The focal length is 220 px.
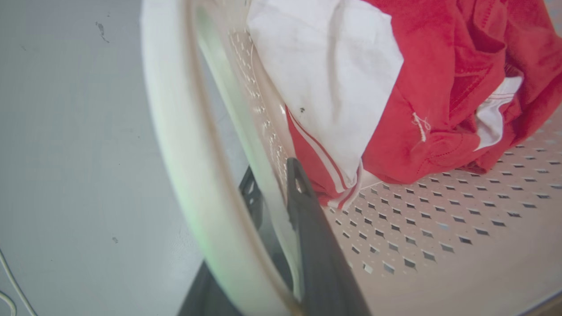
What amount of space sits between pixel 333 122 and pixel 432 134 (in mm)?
97

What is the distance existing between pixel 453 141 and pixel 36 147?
1.472 ft

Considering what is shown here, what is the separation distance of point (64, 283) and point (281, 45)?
0.383 m

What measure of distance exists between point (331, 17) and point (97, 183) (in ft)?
0.986

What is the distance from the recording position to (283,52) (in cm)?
17.2

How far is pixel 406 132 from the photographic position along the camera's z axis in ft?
0.659

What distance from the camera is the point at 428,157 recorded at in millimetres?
215

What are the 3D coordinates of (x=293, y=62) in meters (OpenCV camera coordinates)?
(0.010, -0.078, 0.177)

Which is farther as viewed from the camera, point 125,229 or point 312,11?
point 125,229

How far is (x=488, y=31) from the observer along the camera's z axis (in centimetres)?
19.0

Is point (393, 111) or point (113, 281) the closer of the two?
point (393, 111)

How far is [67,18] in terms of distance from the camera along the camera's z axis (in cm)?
22.0

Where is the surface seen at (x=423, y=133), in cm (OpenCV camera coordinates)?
(13.0, -2.3, 19.8)

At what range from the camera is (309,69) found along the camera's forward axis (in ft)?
0.595

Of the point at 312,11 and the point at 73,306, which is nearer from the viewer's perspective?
the point at 312,11

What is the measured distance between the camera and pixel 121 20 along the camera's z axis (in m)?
0.226

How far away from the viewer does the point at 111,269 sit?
0.269 meters

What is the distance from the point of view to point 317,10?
0.558 ft

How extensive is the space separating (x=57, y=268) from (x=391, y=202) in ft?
1.325

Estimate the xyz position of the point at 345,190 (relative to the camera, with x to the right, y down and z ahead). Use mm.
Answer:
(65, 32, 221)

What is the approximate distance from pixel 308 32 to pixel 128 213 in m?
0.277
